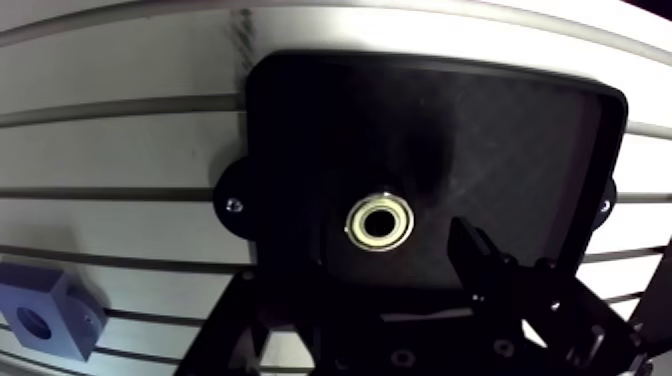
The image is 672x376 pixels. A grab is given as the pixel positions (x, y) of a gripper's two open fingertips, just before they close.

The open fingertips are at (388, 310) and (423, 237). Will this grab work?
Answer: No

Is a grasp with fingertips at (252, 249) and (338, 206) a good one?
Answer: No

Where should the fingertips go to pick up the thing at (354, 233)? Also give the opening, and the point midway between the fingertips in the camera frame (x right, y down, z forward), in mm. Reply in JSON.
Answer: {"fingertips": [[326, 225], [428, 200]], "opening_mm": 55, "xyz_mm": [29, 11, 198]}

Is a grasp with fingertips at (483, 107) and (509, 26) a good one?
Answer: Yes

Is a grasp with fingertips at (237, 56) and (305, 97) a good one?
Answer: Yes

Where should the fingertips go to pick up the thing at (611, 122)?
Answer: [[445, 89], [450, 34]]

